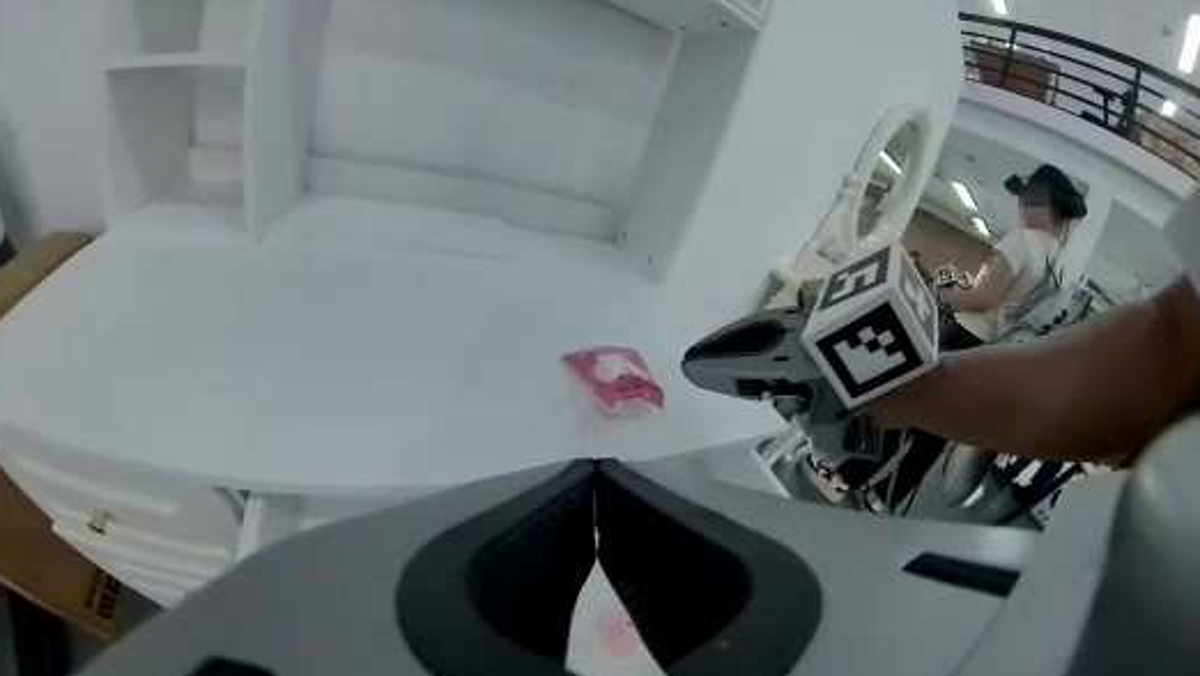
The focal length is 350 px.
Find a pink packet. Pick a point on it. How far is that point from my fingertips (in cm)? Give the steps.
Where the fingertips would meet: pixel (614, 449), depth ≈ 11.0 cm
Pink packet: pixel (614, 373), depth ≈ 35.1 cm
Forward = object depth − fingertip depth = 35.1 − 11.0 = 24.1 cm
Right of the fingertips ≈ 1.7 cm
Down from the fingertips ≈ 3.3 cm
Total distance = √(forward² + right² + down²) = √(24.1² + 1.7² + 3.3²) = 24.4 cm
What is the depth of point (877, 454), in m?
0.22
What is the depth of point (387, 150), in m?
0.60
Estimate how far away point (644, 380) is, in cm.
36.0
